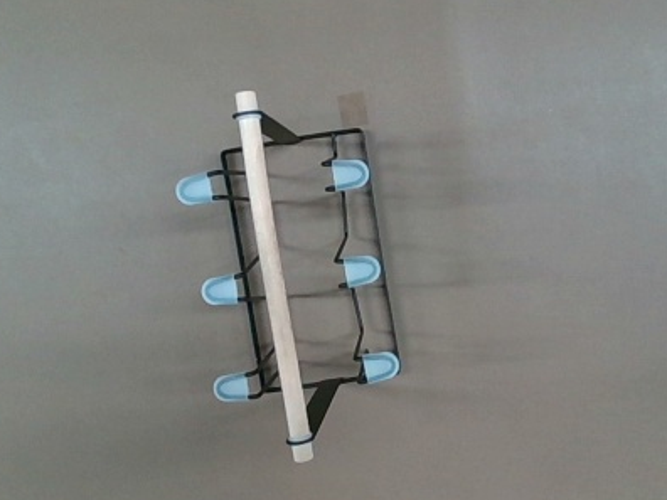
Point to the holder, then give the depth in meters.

x=282, y=290, 0.43 m

